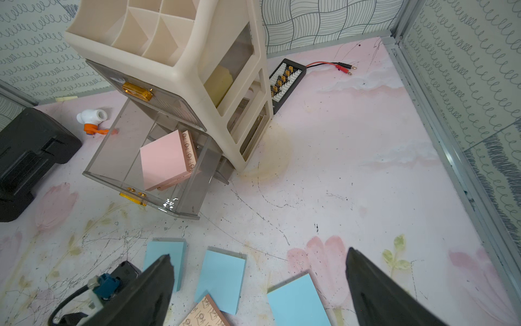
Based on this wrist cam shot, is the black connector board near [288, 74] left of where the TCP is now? nope
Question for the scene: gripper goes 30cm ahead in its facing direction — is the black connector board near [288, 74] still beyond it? yep
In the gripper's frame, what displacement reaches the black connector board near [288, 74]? 7.3cm to the right, 6.2cm up, 43.8cm forward
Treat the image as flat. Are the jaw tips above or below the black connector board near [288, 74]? below
